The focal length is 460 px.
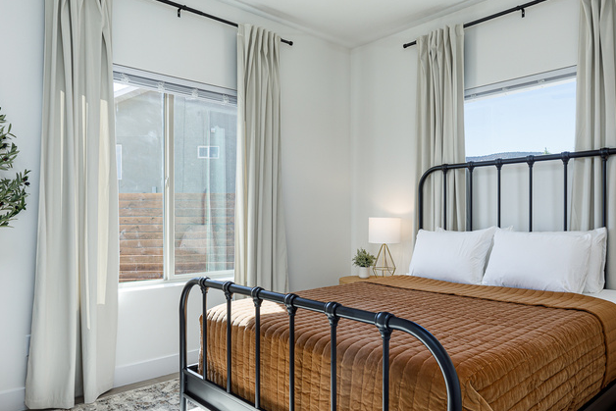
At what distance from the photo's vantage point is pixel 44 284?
2.75 metres

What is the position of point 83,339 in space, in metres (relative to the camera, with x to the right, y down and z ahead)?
(-1.37, 0.83, 2.86)

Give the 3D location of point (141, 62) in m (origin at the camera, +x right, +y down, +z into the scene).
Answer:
(-1.18, -1.02, 3.32)

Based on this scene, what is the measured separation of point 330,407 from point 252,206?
2.29 meters

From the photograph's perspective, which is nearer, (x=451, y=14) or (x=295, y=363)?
(x=295, y=363)

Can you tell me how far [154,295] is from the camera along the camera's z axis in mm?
3354

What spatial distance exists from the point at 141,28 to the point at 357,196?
2.48 meters

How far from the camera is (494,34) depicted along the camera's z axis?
3607 millimetres

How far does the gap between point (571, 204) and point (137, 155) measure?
10.00 ft

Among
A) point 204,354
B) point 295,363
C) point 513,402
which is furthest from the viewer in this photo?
point 204,354

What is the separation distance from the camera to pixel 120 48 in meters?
3.22

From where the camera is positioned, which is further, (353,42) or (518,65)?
(353,42)

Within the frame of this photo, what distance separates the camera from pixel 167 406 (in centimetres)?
278

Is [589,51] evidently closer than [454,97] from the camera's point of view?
Yes

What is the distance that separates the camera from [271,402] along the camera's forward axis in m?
1.95

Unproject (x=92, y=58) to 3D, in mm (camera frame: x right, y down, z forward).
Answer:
(-1371, -938, 2982)

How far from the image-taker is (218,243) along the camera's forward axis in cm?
376

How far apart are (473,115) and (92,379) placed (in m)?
3.37

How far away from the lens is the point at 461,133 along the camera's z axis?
3729 mm

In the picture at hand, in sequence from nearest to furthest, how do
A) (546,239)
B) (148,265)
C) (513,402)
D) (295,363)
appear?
(513,402), (295,363), (546,239), (148,265)

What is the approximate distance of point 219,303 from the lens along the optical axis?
3.64 m

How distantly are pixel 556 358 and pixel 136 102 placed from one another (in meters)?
3.05

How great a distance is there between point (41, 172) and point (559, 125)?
3451 mm
